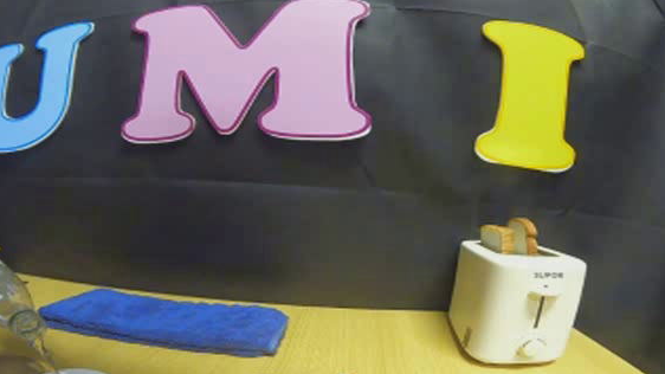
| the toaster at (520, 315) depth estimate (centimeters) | 33 |
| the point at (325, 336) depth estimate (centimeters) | 42 |
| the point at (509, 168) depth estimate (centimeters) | 51 |
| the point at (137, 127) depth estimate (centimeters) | 50 |
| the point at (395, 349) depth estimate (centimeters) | 39 |
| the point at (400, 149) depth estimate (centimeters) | 50 |
